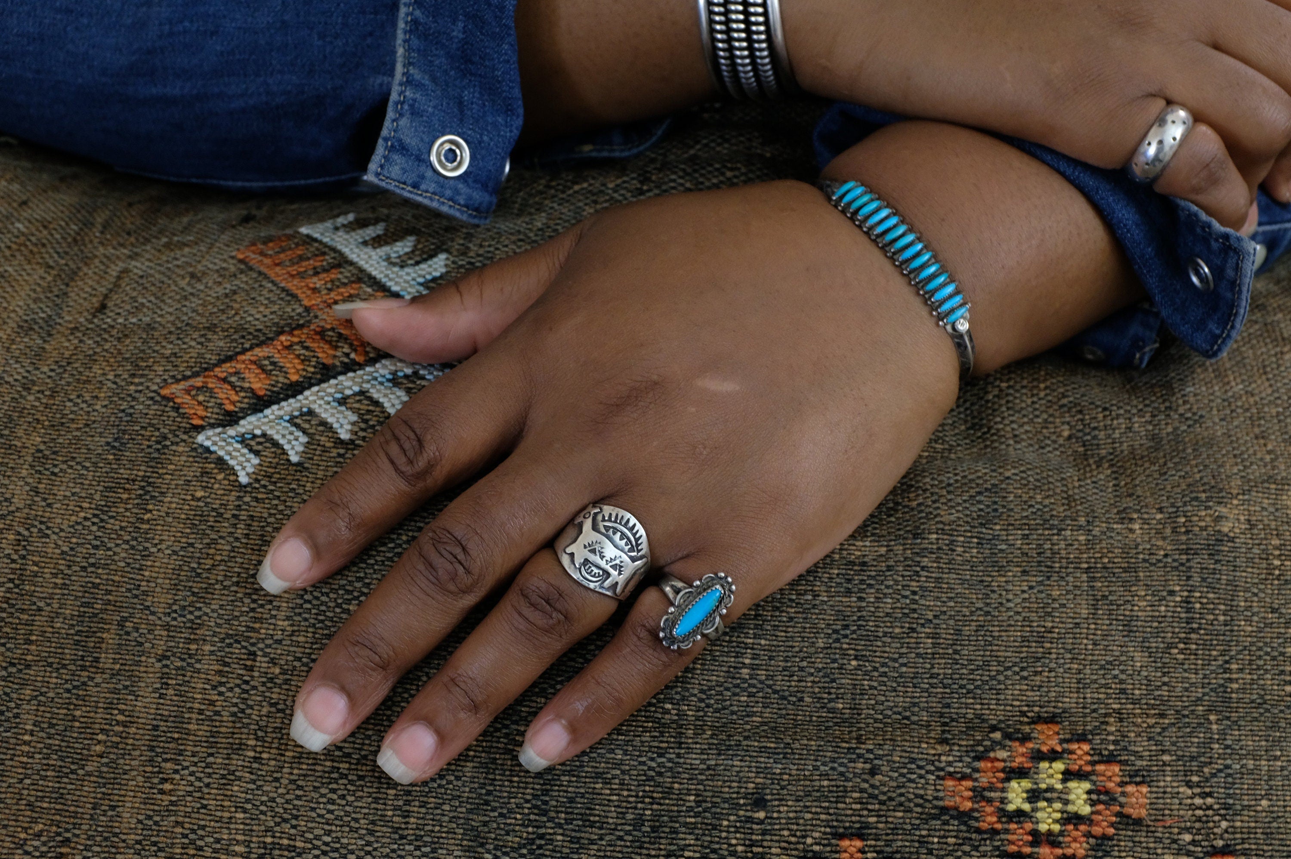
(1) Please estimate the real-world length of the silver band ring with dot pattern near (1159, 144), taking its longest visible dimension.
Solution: 0.9 inches
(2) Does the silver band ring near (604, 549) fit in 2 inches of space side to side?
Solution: yes
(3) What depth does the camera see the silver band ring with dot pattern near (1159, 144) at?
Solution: 13.6 inches
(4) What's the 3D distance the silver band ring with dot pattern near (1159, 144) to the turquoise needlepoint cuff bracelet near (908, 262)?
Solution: 2.7 inches
